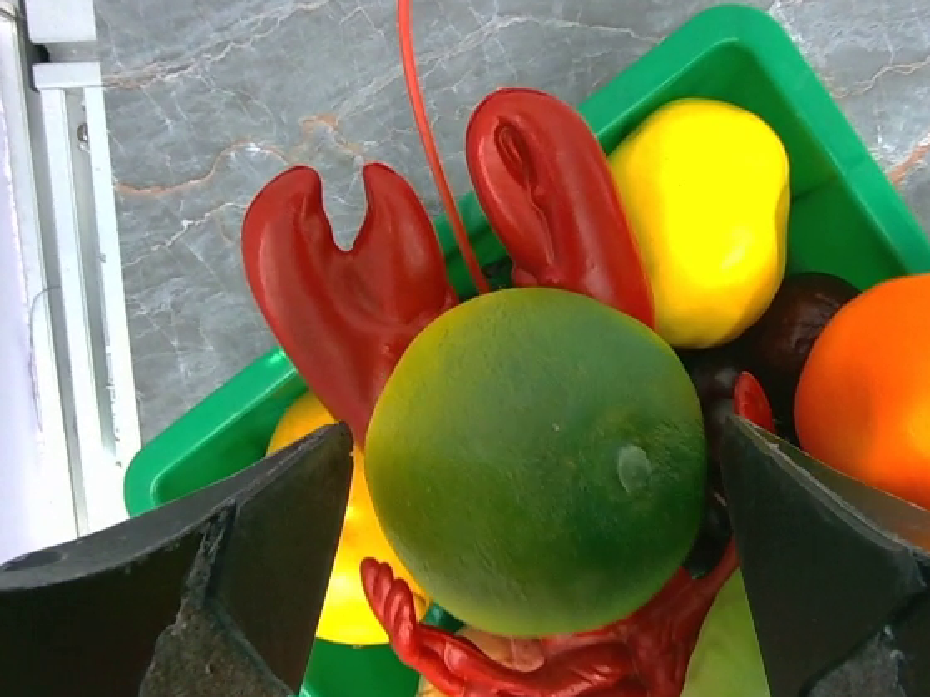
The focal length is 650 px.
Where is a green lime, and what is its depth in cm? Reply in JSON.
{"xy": [538, 448], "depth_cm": 11.7}
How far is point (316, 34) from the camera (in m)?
0.248
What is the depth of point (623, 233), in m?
0.162
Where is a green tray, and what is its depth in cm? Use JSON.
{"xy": [855, 232], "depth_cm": 20.3}
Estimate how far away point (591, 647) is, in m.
0.181
